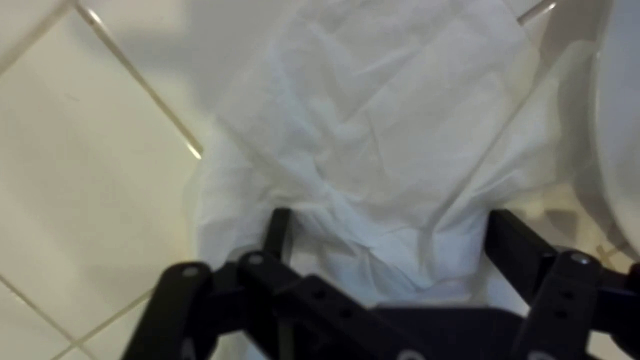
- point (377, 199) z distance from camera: 15 centimetres
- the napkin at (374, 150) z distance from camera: 15 centimetres
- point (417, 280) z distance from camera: 16 centimetres
